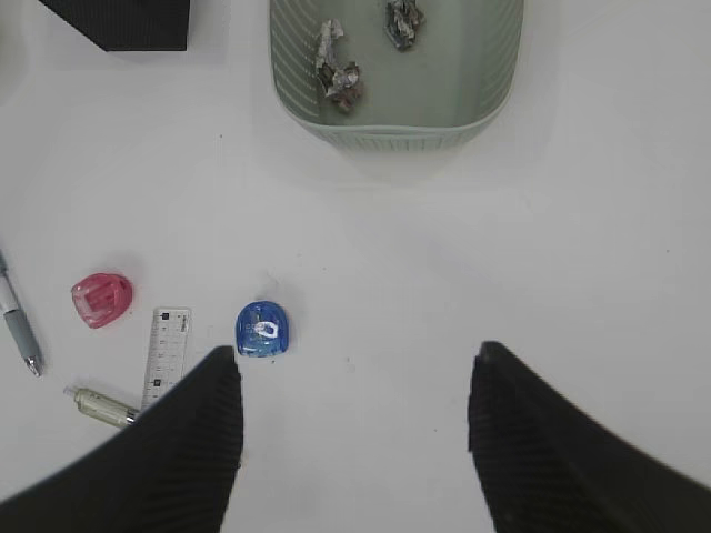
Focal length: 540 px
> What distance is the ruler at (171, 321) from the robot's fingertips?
0.338m
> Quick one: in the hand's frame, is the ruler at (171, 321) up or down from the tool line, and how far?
down 0.157m
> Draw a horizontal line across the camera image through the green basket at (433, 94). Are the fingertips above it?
no
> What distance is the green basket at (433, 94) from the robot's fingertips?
0.331m
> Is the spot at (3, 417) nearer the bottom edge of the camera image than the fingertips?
yes
